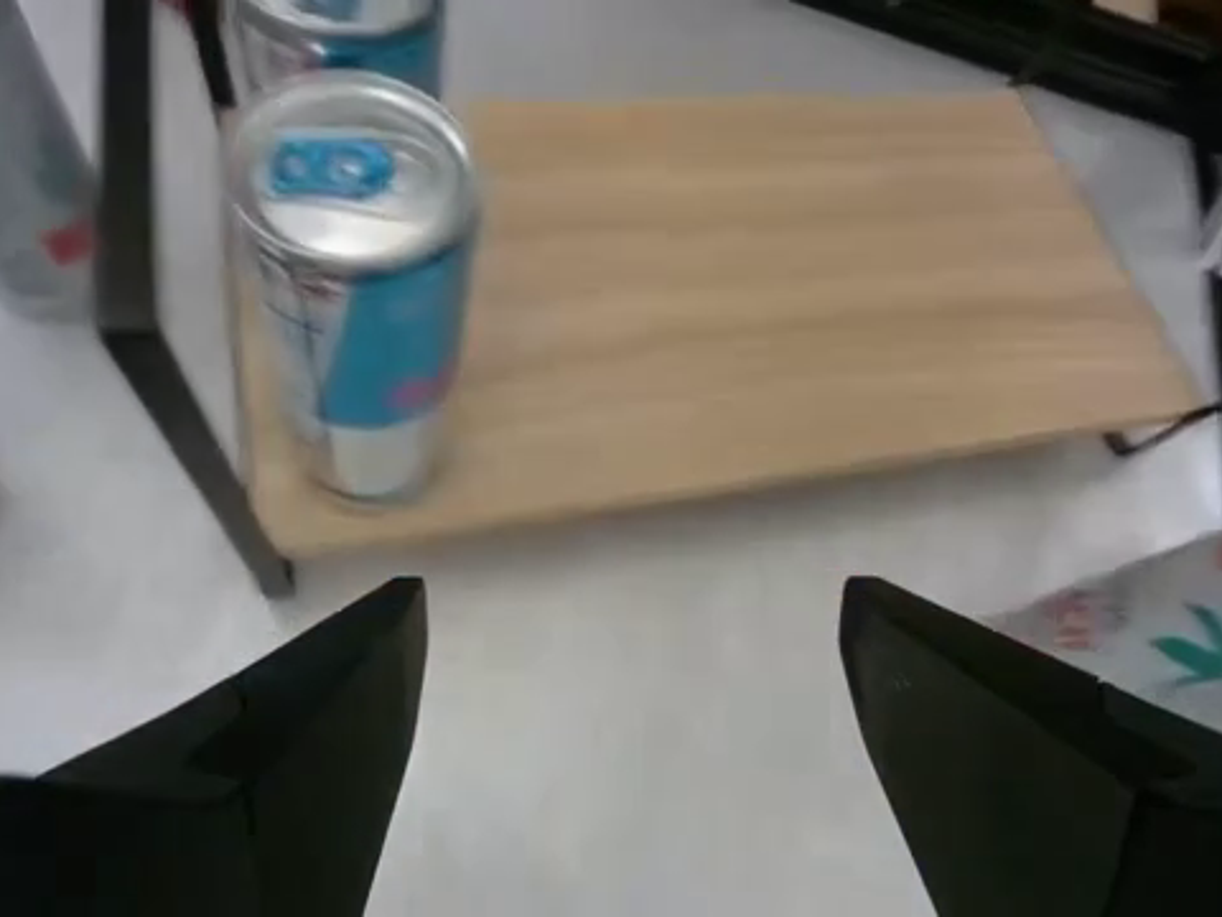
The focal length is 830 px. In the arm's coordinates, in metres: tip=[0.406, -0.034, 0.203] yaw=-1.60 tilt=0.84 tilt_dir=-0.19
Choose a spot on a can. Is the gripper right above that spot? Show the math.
Can: at (355, 194)
Going straight down, the gripper lands at: (478, 787)
Error right in the picture ≈ -0.047 m
Error up in the picture ≈ 0.093 m
Picture right, in the arm's axes = (cos(yaw), sin(yaw)) = (cos(-1.60), sin(-1.60)) = (-0.029, -1.000)
Picture up, in the arm's axes = (-sin(yaw), cos(yaw)) = (1.000, -0.029)
Move = error right * picture right + error up * picture up = -0.047 * (-0.029, -1.000) + 0.093 * (1.000, -0.029) = (0.094, 0.044) m
Goal = tip + move = (0.406, -0.034) + (0.094, 0.044) = (0.500, 0.010) m
Distance to move = sqrt(0.094^2 + 0.044^2) = 0.104 m
Lined up (within 0.02 m)? 0.104 >= 0.02, so no
